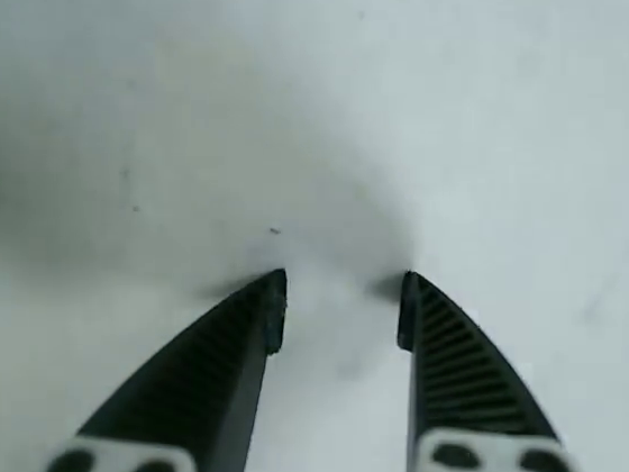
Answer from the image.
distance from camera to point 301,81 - 4.4 inches.
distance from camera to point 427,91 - 4.5 inches.
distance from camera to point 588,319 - 5.6 inches.
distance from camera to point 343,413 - 5.8 inches.
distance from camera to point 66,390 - 5.4 inches.
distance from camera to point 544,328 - 5.6 inches.
